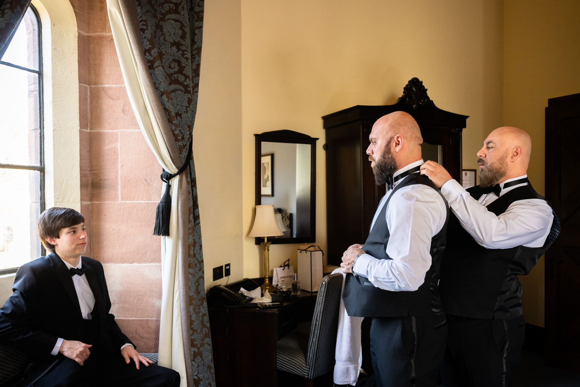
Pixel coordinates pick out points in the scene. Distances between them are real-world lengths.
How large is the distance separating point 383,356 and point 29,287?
5.64 feet

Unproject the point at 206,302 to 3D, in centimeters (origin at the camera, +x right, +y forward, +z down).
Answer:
(-53, 285, 69)

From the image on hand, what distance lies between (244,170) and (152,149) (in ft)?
3.77

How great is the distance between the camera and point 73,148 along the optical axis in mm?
2836

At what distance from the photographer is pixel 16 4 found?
1625 millimetres

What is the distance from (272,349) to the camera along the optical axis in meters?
2.86

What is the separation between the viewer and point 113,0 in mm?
2492

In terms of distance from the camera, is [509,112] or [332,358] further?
[509,112]

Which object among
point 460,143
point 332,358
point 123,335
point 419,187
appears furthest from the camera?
point 460,143

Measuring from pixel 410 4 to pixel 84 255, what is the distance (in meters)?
3.74

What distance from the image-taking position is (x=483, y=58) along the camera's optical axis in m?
4.93

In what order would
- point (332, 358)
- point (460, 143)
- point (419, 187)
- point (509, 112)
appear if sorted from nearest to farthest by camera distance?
point (419, 187), point (332, 358), point (460, 143), point (509, 112)

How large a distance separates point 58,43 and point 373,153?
210 cm

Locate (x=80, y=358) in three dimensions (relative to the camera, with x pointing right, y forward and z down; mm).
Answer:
(-1022, 2177, 806)

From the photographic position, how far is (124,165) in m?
2.87

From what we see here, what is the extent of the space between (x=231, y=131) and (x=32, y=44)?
55.8 inches

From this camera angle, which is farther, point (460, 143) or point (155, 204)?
point (460, 143)

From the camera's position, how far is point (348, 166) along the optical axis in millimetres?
3785

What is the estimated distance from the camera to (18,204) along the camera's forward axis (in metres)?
2.73

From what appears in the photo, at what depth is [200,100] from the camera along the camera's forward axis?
318 centimetres

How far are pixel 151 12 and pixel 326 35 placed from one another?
6.22ft

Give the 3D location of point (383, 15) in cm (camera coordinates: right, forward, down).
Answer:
(89, 436, -169)

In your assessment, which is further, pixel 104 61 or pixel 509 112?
pixel 509 112
